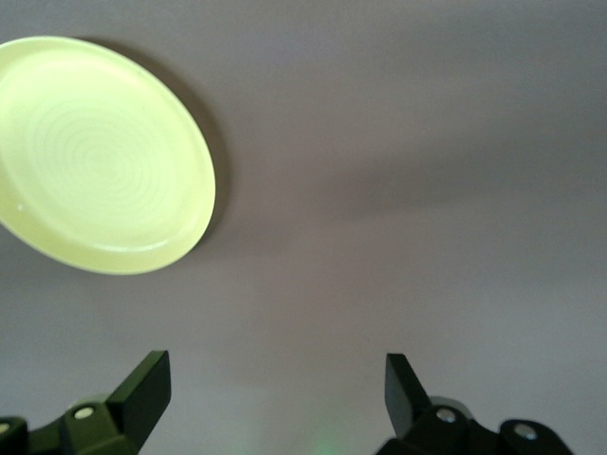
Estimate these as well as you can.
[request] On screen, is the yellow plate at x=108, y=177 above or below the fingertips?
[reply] above
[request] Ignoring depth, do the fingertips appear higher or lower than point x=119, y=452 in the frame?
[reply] higher
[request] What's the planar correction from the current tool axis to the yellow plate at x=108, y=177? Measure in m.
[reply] left 0.145 and up 0.085
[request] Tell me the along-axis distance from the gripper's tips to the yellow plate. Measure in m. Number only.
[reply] 0.139
